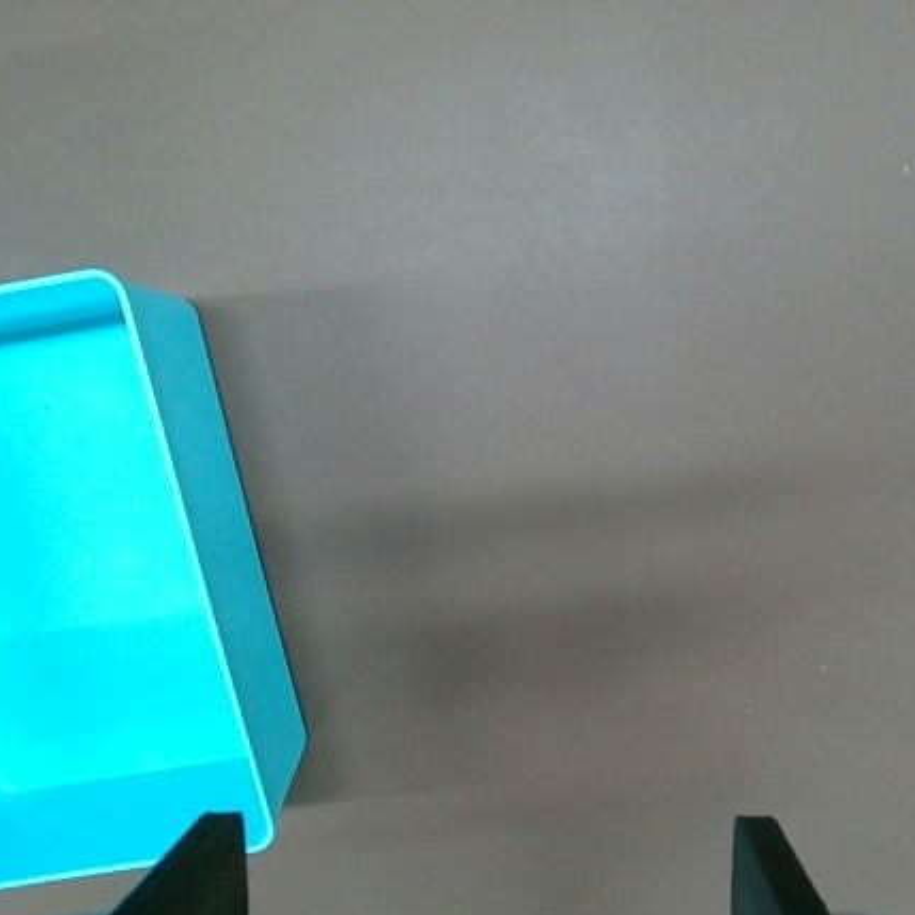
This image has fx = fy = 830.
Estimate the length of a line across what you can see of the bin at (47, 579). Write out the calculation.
True span ~ 32.4 cm
Opposite edges: (2, 287), (92, 873)
Span in pixels = sqrt((92 - 2)**2 + (873 - 287)**2) = 593 px
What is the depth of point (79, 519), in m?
0.519
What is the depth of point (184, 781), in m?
0.547
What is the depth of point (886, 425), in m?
0.508
